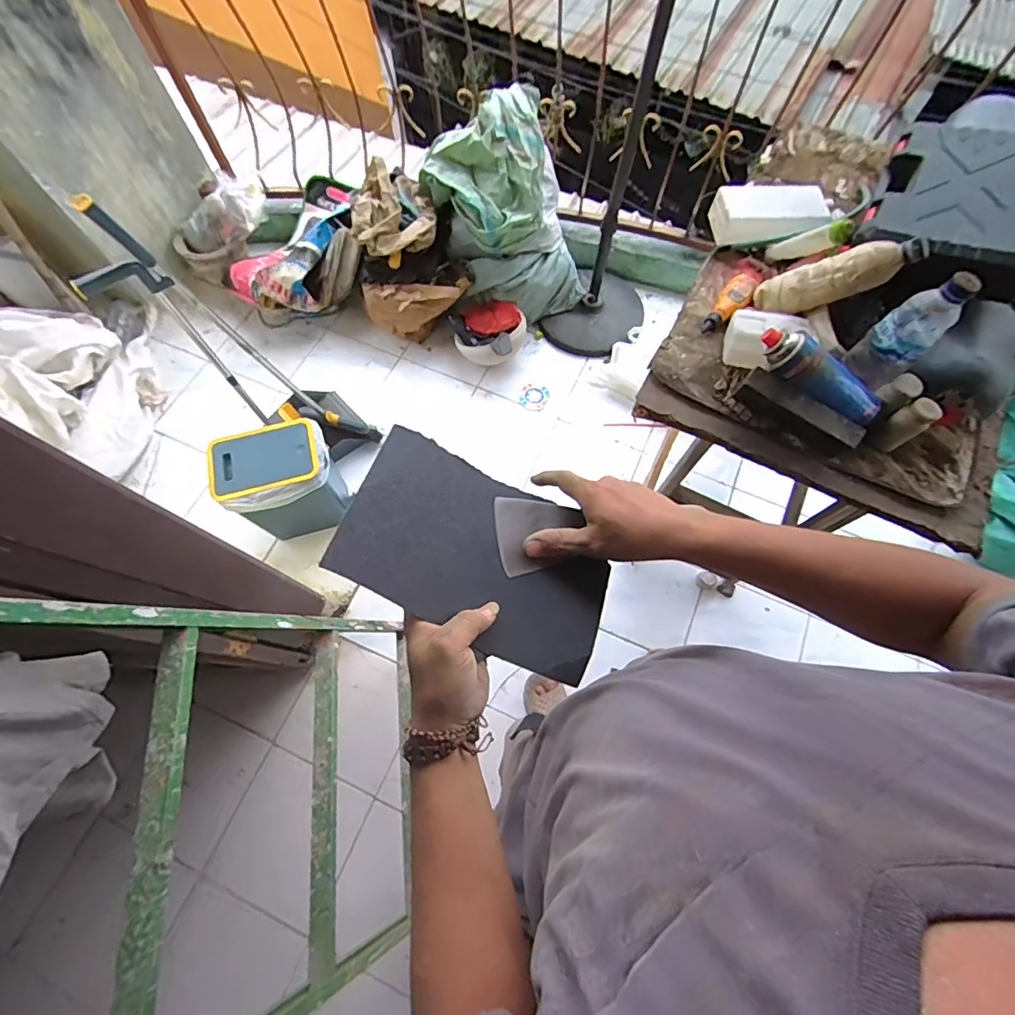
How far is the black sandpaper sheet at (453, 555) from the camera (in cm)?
39.6
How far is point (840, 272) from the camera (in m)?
0.719
